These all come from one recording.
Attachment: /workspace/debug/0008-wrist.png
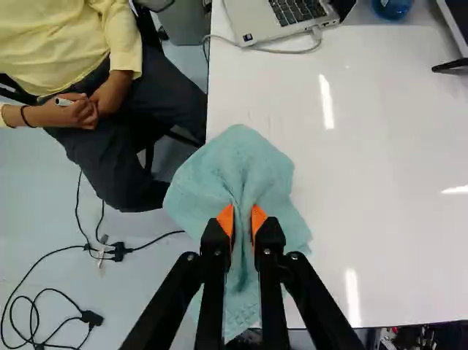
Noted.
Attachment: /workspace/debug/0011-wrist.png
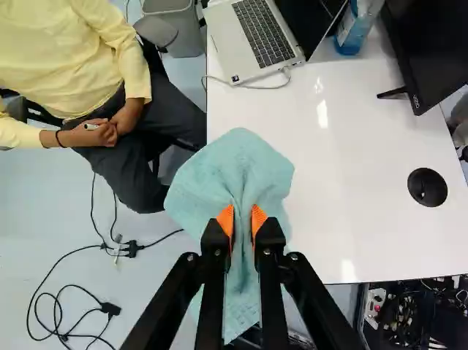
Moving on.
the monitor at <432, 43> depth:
332 mm
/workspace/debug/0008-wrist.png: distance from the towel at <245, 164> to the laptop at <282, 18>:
380 mm
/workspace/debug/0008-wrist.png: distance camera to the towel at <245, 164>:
201 mm
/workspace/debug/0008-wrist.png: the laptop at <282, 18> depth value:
369 mm
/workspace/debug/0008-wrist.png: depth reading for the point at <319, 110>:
320 mm
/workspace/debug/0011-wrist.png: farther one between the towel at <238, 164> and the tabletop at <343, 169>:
The tabletop
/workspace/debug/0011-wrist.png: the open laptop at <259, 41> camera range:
501 mm
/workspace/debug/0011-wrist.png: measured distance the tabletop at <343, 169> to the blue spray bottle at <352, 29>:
347 mm
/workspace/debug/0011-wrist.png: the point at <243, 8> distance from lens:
536 mm
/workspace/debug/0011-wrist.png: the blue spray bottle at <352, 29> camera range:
421 mm
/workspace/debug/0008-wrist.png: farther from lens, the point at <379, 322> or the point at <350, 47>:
The point at <350, 47>
